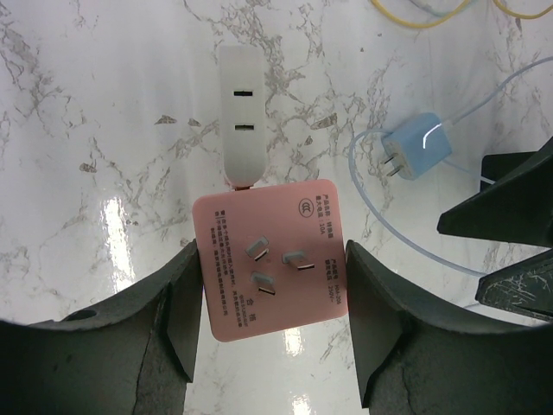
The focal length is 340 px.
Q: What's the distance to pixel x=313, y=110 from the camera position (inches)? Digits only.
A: 11.0
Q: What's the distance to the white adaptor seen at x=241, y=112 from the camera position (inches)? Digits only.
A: 4.9
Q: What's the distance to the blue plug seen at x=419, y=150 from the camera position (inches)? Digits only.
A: 10.9
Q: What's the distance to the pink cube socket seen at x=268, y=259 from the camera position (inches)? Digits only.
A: 5.3
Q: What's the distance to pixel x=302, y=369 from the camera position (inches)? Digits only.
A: 11.7
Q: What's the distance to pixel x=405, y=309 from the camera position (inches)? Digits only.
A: 3.1
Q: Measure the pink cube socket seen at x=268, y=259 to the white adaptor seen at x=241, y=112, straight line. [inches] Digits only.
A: 2.3
